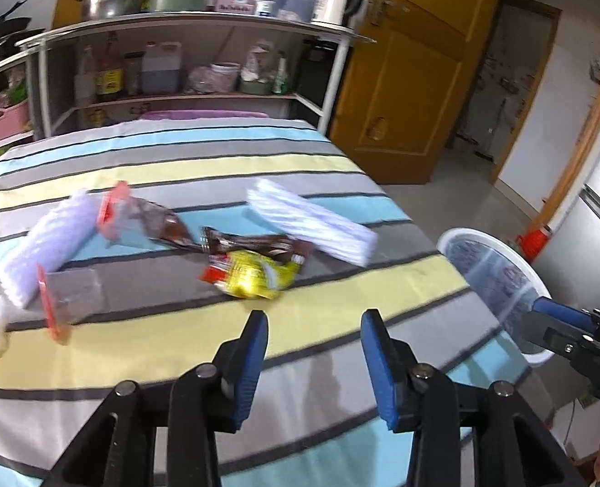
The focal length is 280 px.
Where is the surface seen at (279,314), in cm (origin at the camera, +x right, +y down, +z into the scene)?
(-1.4, 4.6, 17.8)

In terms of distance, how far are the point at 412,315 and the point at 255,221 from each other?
15.3cm

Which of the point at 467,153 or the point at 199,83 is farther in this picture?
the point at 467,153

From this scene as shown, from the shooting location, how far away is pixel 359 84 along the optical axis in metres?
1.025

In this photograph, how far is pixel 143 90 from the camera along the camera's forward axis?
2.844 feet

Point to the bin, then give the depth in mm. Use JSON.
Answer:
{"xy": [468, 237], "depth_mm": 392}

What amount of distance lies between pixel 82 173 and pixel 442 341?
0.400 m

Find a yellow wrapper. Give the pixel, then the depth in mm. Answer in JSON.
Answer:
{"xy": [251, 275], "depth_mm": 165}

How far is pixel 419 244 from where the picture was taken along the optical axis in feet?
0.880

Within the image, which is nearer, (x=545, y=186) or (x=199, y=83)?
(x=199, y=83)

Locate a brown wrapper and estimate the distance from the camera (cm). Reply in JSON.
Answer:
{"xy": [253, 246], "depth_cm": 19.7}

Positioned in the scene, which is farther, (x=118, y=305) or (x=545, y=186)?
(x=545, y=186)

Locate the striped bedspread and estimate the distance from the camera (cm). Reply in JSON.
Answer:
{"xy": [363, 296], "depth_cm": 20.3}

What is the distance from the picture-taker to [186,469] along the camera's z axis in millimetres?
41

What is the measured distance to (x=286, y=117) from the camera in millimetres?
1312

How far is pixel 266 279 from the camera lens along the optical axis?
0.550ft

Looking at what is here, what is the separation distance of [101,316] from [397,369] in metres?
0.172

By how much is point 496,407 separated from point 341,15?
0.991 metres

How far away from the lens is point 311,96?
109.7 centimetres

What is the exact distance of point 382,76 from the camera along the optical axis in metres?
1.026

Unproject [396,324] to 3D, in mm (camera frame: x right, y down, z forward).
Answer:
(69, 59, 188)
